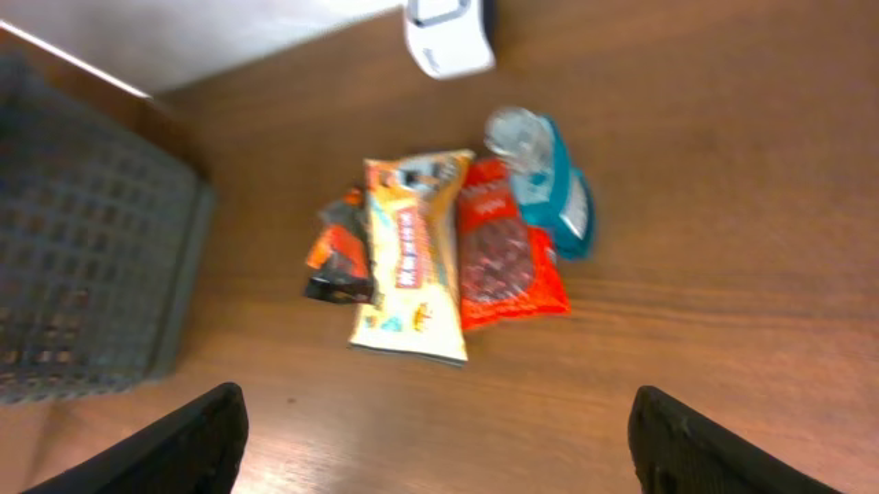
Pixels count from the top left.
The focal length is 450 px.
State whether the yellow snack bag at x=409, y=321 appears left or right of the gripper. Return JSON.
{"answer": "left"}

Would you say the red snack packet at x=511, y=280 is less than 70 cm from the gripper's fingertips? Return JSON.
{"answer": true}

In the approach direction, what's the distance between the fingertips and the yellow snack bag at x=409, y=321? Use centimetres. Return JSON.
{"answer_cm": 29.5}

